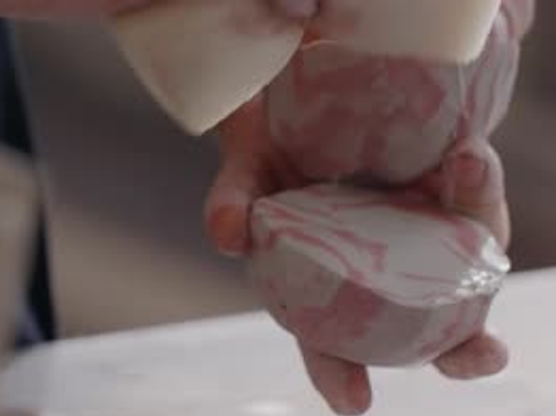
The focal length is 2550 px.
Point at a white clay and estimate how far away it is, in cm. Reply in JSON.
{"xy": [372, 272], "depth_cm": 100.3}
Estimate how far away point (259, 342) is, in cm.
126.7
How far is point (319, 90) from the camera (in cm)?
103.0
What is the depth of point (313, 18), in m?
0.99
